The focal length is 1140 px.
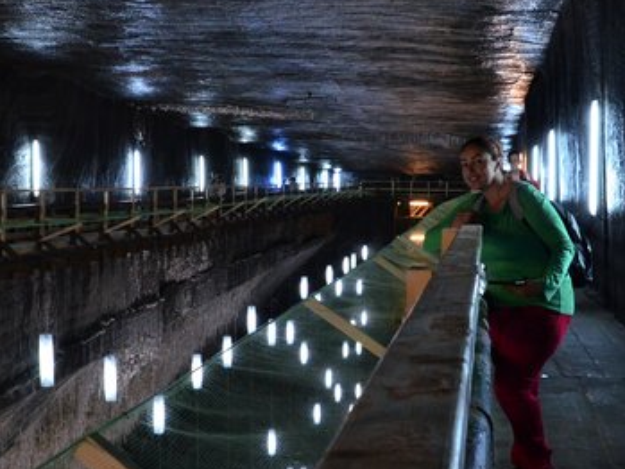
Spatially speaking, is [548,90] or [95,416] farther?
[548,90]

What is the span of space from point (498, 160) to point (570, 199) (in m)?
11.9

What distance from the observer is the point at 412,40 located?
1922cm

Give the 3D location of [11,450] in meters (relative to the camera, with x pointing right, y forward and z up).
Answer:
(-4.02, 15.00, -2.88)

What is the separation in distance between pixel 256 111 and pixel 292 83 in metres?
7.49

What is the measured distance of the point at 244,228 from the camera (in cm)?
2847

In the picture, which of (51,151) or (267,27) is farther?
(51,151)

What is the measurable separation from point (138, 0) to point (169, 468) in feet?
47.8

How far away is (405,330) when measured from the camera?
2.64m

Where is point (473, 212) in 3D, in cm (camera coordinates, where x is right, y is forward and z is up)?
(73, 525, 10)

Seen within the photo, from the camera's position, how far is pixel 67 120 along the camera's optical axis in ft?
89.3

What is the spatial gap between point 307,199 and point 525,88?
1657 centimetres

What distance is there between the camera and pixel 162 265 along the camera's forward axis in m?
21.1

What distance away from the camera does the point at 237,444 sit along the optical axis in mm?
2962

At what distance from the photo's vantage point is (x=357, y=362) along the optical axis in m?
4.03

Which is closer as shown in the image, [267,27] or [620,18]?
[620,18]

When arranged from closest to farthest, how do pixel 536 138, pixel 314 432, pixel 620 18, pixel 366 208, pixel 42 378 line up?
1. pixel 314 432
2. pixel 620 18
3. pixel 42 378
4. pixel 536 138
5. pixel 366 208

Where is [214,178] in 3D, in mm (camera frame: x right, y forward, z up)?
(-3778, 43935, 2137)

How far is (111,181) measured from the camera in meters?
31.6

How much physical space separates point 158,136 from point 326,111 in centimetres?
644

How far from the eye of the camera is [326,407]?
11.4 feet

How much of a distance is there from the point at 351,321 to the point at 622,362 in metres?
4.57

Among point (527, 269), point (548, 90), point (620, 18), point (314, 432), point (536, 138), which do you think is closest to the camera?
point (314, 432)
